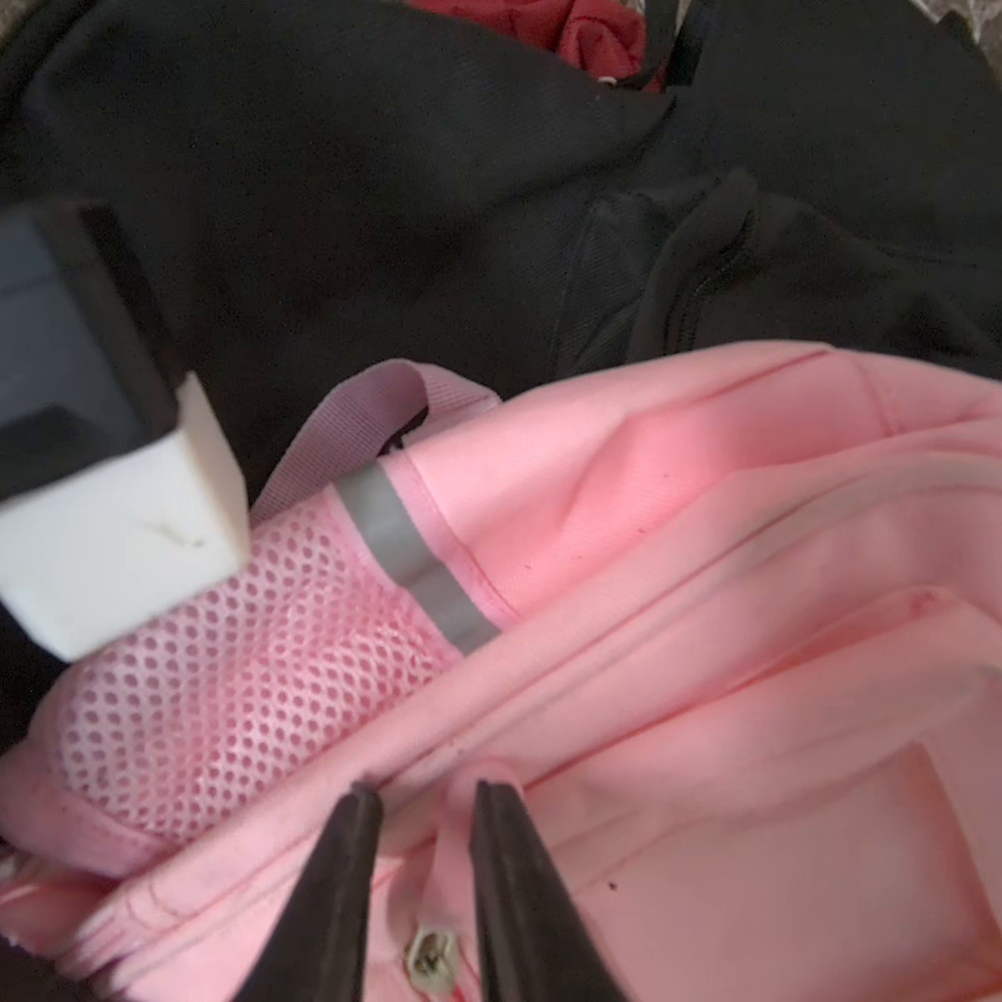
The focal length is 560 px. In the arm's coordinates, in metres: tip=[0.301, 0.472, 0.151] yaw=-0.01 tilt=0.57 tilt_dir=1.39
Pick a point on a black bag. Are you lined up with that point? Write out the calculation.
Black bag: pixel (408, 216)
Spot straight below the gripper: (425, 809)
Gap right in the image ≈ 0.000 m
Gap up in the image ≈ 0.132 m
Image right, in the arm's axes = (cos(yaw), sin(yaw)) = (cos(-0.01), sin(-0.01)) = (1.000, -0.010)
Image up, in the arm's axes = (-sin(yaw), cos(yaw)) = (0.010, 1.000)
Move = gap right · image right + gap up · image up = 0.000 · (1.000, -0.010) + 0.132 · (0.010, 1.000) = (0.001, 0.132) m
New position = tip + move = (0.301, 0.472) + (0.001, 0.132) = (0.302, 0.604) m
Length of the move = √(0.001² + 0.132²) = 0.132 m
Lined up (within 0.02 m)? 0.132 ≥ 0.02, so no
